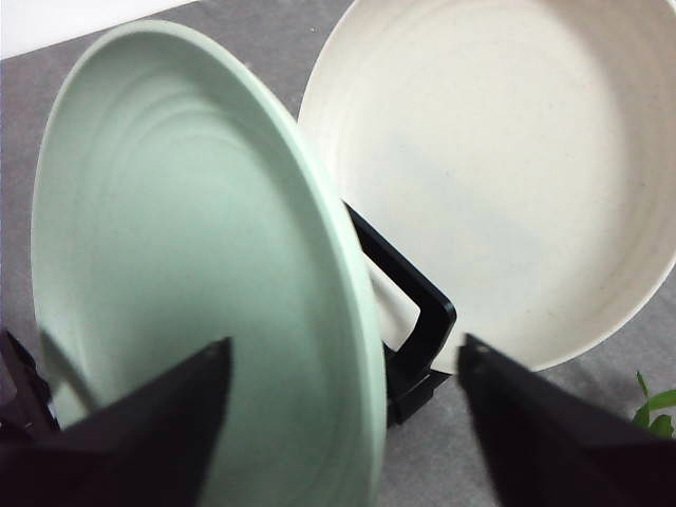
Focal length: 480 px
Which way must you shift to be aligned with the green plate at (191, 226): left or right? I'd say left.
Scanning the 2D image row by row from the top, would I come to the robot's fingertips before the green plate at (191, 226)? No.
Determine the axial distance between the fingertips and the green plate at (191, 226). Looks like 5.3 cm.
